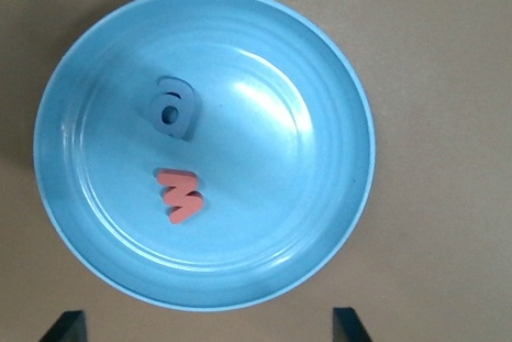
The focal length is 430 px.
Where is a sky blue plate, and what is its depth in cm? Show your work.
Position in the image: (262, 100)
Endpoints: (34, 149), (374, 149)
Apparent size = 374 − 34 = 340 px
Real size ≈ 19.3 cm
Depth = focal length × real size ÷ apparent size = 430 × 19.3 ÷ 340 = 24.4 cm
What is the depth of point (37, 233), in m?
0.28
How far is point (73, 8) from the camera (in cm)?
23.7
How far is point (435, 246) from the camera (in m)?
0.30
